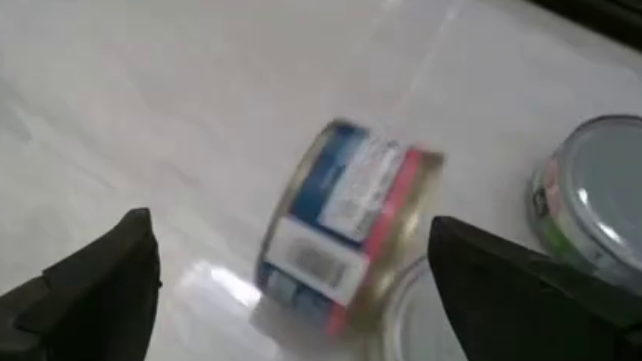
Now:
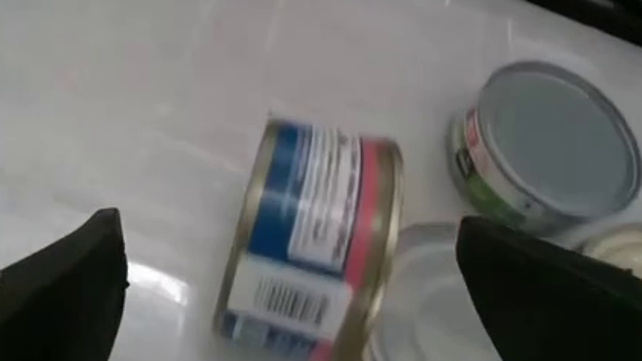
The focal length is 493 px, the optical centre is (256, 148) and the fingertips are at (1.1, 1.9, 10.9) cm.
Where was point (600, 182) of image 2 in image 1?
out of view
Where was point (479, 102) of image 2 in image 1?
[563, 147]
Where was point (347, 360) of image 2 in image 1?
[361, 327]
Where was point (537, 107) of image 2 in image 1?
[631, 161]
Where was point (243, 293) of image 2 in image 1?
[279, 249]
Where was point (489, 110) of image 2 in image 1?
[571, 155]
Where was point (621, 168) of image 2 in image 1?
out of view
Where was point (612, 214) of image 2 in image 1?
out of view
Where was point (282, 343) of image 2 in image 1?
[306, 298]
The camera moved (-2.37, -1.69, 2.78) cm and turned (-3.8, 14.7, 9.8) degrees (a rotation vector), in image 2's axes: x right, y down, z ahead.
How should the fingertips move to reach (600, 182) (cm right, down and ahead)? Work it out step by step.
Match in image 1: out of view, so can't triangulate
Depth by eye: about 21.3 cm
Right of the camera: about 15.1 cm
Down from the camera: about 1.5 cm
From the fingertips = (right, down, depth) - fingertips = (15.1, 1.5, 21.3) - (1.1, 1.9, 10.9) = (14.0, -0.4, 10.4) cm
Is that point where the fingertips would close? no
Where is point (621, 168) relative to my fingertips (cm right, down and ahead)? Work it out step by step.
Match in image 1: out of view, so can't triangulate
Depth by eye: about 21.5 cm
Right of the camera: about 16.1 cm
Down from the camera: about 0.9 cm
From the fingertips = (right, down, depth) - fingertips = (16.1, 0.9, 21.5) - (1.1, 1.9, 10.9) = (15.0, -1.0, 10.6) cm
Is that point where the fingertips would close? no
